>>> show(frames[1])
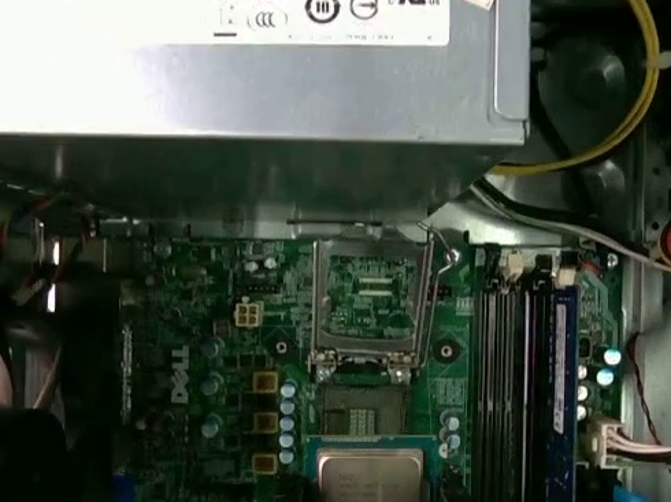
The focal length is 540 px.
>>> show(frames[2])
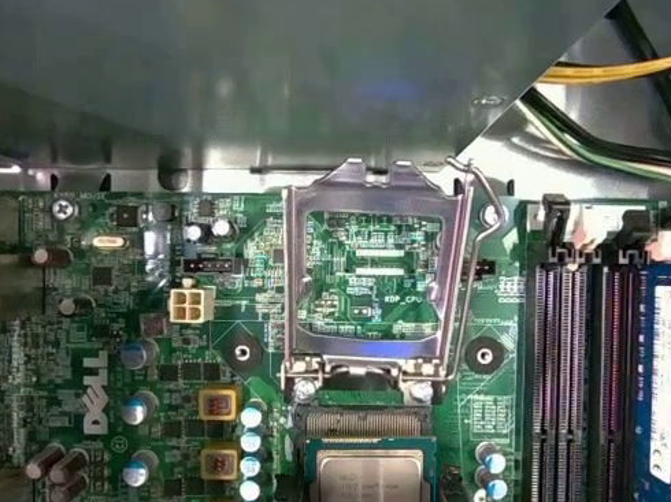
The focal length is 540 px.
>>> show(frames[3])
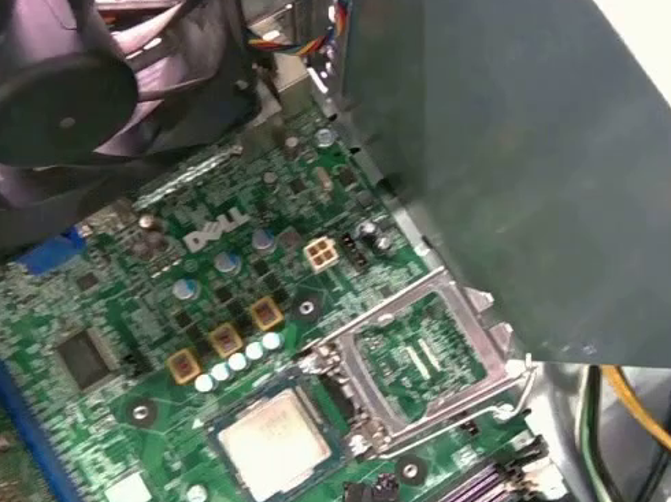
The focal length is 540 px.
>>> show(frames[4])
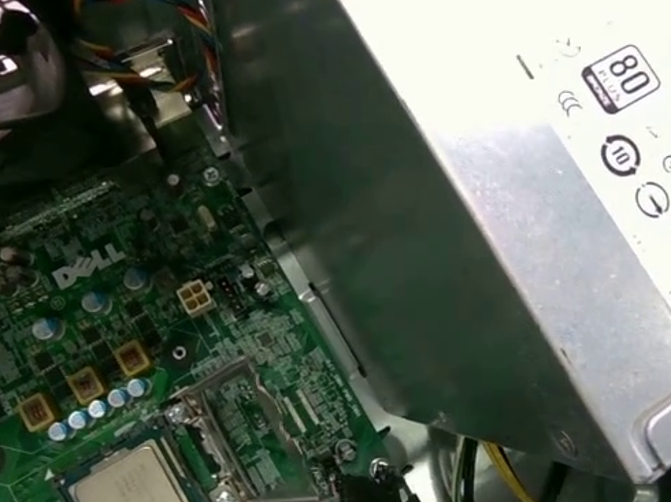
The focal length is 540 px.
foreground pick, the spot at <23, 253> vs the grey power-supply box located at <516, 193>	The grey power-supply box located at <516, 193>.
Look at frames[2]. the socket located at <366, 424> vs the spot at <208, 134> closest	The spot at <208, 134>.
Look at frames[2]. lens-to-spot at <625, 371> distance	158 millimetres.
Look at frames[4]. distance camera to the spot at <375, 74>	84 millimetres.
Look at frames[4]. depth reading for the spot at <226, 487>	192 millimetres.
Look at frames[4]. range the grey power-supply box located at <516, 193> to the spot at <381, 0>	36 millimetres.
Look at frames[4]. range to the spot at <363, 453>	204 millimetres.
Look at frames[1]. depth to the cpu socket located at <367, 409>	241 millimetres.
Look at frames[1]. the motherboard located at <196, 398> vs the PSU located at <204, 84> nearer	The PSU.
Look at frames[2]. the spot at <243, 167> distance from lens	173 millimetres.
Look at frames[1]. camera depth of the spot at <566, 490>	212 millimetres.
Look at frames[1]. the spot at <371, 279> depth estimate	246 millimetres.
